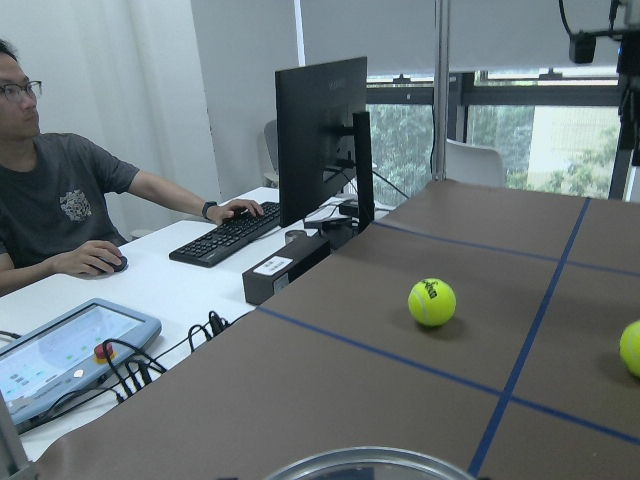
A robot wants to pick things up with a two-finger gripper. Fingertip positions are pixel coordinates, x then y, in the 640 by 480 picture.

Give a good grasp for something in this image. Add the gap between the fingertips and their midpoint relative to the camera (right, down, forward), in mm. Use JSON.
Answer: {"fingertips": [[403, 299], [461, 310]], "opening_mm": 86, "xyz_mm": [163, 92, 679]}

